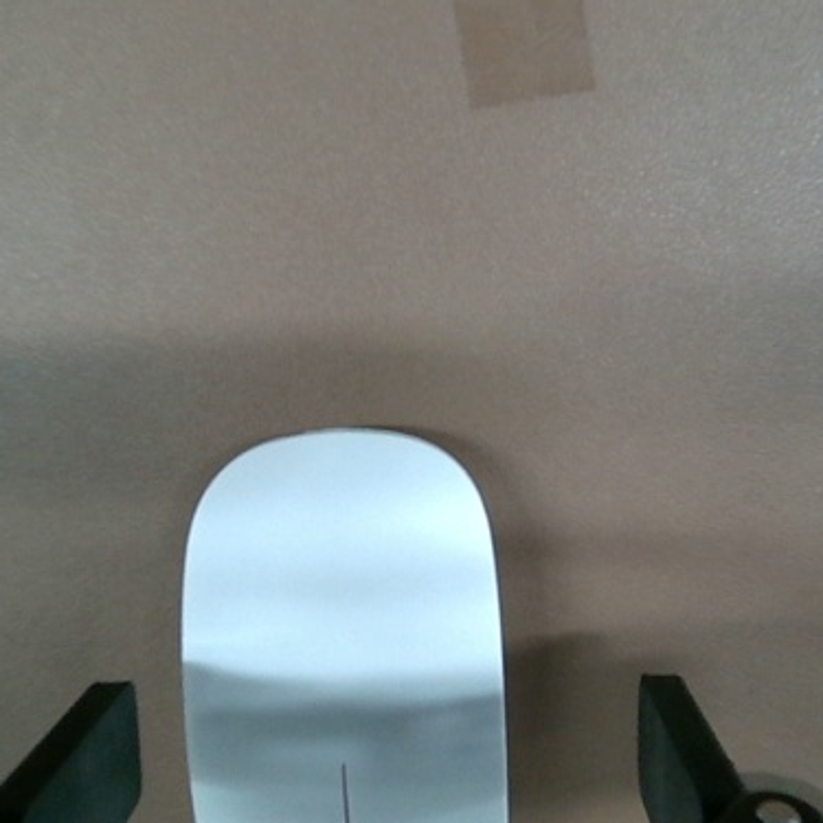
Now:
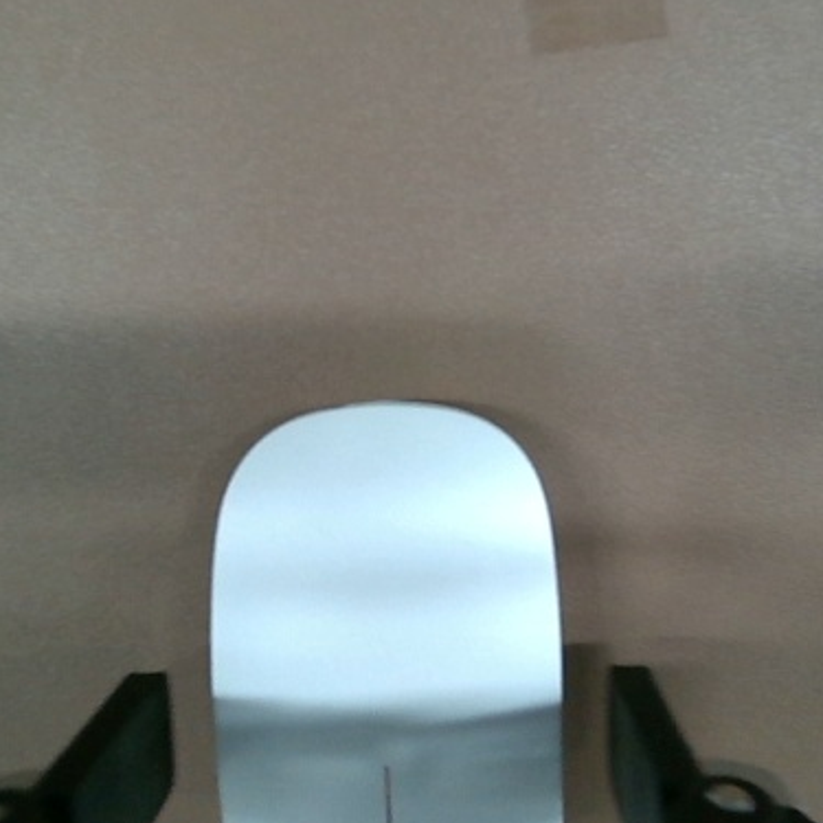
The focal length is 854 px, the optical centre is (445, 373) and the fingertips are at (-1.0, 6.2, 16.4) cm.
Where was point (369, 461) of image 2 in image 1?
[327, 484]
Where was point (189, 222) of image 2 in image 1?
[161, 266]
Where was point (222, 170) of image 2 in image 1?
[190, 217]
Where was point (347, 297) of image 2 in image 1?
[307, 332]
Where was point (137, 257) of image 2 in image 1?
[113, 299]
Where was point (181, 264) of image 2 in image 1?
[153, 304]
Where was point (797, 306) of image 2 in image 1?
[722, 334]
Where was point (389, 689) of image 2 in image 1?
[349, 684]
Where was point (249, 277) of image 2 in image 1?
[216, 315]
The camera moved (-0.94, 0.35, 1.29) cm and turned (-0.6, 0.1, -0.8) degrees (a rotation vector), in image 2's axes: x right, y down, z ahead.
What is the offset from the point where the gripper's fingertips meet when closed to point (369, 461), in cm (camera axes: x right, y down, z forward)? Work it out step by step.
Match in image 1: (327, 484)
Lens distortion: small
With the camera's turn undone = (327, 484) rotated by (0.6, -0.1, 0.8) degrees = (324, 473)
Shift in x = 324 - 369 = -45 px
Pixels from centre = 324 - 445 = -121 px
Depth = (focal length * move right - pixels from centre * move ahead) / shift = (854 * (-0.94) - (-121) * 1.29) / (-45) = (-802.76 - (-156.09)) / (-45) = -646.67 / (-45) = 14.4 cm
Right of the camera = (x - centre x) * depth / focal length = (369 - 445) * 14.4 / 854 = -1.3 cm
Down from the camera = (y - centre y) * depth / focal length = (461 - 373) * 14.4 / 854 = 1.5 cm
Offset = (right, down, depth) - fingertips = (-1.3, 1.5, 14.4) - (-1.0, 6.2, 16.4) = (-0.3, -4.7, -2.0) cm
If I closed now, would that point be between the fingertips? no
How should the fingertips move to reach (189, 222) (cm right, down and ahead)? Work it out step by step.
Match in image 1: (161, 266)
Lens distortion: small
With the camera's turn undone = (161, 266) rotated by (0.6, -0.1, 0.8) degrees = (161, 253)
Shift in y = 253 - 222 = 31 px
Pixels from centre = 253 - 373 = -120 px
Depth = (focal length * move down - pixels from centre * move ahead) / shift = (854 * 0.35 - (-120) * 1.29) / 31 = (298.9 - (-154.8)) / 31 = 453.7 / 31 = 14.6 cm
Right of the camera = (x - centre x) * depth / focal length = (189 - 445) * 14.6 / 854 = -4.4 cm
Down from the camera = (y - centre y) * depth / focal length = (222 - 373) * 14.6 / 854 = -2.6 cm
Offset = (right, down, depth) - fingertips = (-4.4, -2.6, 14.6) - (-1.0, 6.2, 16.4) = (-3.4, -8.8, -1.8) cm
If I closed now, would that point be between the fingertips? no
